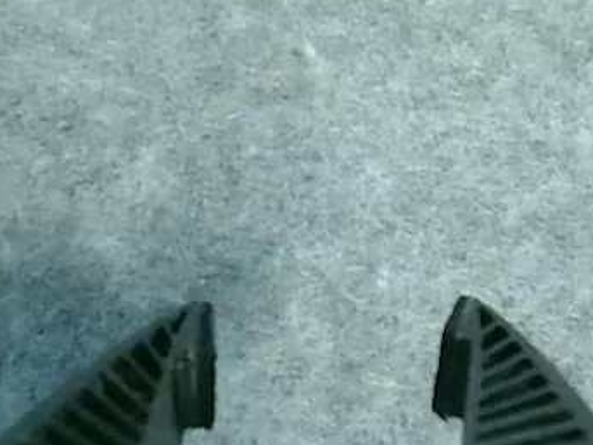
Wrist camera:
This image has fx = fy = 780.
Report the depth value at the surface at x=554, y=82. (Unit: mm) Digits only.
222
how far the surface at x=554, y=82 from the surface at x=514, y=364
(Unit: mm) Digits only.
133
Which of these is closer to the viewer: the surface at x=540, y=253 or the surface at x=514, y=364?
surface at x=514, y=364
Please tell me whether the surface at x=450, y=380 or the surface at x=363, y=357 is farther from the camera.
surface at x=363, y=357
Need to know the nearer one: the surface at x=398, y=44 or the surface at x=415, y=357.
surface at x=415, y=357
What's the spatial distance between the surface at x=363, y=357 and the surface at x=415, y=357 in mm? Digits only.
12
